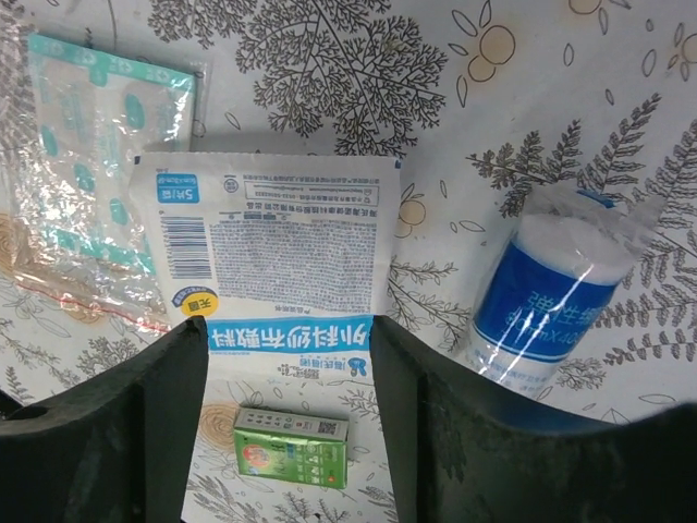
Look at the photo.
The packet at (268, 231): still ahead of the fingertips after they advance 2 centimetres in the direction they face? Write 1 for yes and 0 for no.
Answer:
1
Tell me the sideways distance I'd have to cover to line up with the packet at (268, 231). (in centimeters)
Answer:
Close to 0.7 centimetres to the left.
